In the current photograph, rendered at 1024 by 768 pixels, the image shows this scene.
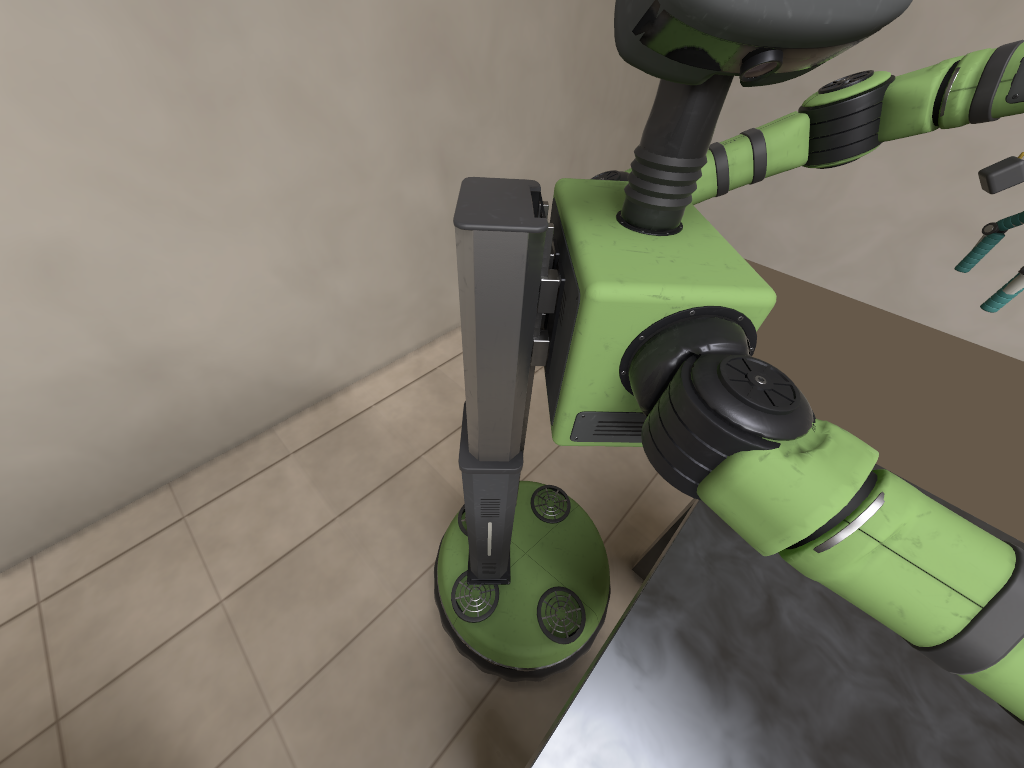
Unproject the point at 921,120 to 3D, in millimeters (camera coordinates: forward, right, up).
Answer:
(408, 464, 299)

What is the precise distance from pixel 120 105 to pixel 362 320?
948 mm

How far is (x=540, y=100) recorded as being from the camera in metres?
1.781

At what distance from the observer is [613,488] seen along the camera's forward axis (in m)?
1.543

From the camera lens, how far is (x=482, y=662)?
100.7 cm

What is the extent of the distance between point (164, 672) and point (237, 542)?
1.223 feet

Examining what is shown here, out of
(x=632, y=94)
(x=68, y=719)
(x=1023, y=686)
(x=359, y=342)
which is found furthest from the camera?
(x=632, y=94)

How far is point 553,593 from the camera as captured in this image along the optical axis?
3.412 ft

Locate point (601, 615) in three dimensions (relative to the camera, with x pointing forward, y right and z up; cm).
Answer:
(105.3, 26.2, -67.7)

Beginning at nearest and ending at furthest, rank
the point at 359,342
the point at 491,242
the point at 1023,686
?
the point at 1023,686, the point at 491,242, the point at 359,342

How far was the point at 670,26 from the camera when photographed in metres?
0.216

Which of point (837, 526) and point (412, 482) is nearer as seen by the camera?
point (837, 526)

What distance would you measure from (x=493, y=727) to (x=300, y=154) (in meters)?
1.856

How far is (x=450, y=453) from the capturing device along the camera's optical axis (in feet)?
5.316

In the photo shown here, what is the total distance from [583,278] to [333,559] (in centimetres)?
140.9

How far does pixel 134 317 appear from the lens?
110.8 centimetres

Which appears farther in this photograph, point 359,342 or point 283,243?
point 359,342

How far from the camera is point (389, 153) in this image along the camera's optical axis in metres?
1.396

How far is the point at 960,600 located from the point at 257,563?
65.05 inches

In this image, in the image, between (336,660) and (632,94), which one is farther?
(632,94)

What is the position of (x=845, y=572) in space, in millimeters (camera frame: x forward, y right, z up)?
(213, 197, -111)

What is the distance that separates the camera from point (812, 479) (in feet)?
0.703

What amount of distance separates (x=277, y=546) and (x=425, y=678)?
70.3 cm
